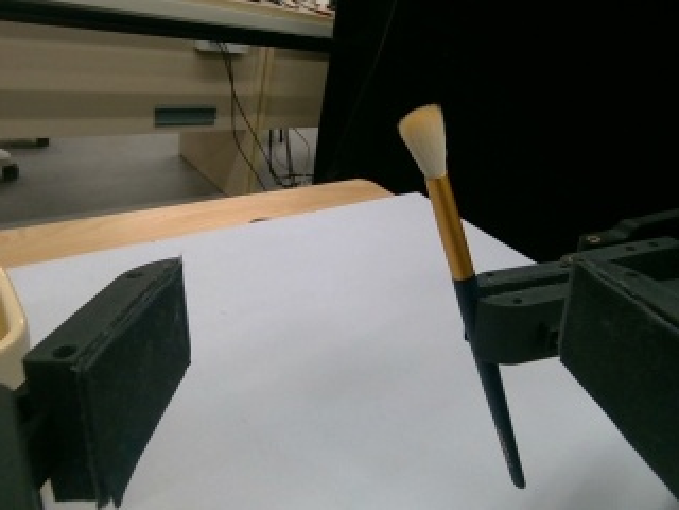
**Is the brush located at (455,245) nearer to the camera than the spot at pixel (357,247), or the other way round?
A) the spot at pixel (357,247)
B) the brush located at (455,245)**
B)

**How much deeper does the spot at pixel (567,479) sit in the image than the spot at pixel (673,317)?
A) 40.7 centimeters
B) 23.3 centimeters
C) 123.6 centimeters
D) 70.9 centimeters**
B)

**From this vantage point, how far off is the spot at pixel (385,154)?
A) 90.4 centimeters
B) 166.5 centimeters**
B)

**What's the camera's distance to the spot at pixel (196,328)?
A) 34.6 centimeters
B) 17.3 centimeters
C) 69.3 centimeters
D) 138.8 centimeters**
A)

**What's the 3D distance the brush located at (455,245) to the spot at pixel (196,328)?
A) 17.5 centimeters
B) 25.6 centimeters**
B)

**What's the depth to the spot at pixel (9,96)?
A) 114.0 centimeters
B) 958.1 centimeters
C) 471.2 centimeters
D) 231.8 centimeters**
A)

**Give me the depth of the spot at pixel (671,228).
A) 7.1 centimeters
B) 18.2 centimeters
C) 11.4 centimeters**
B)

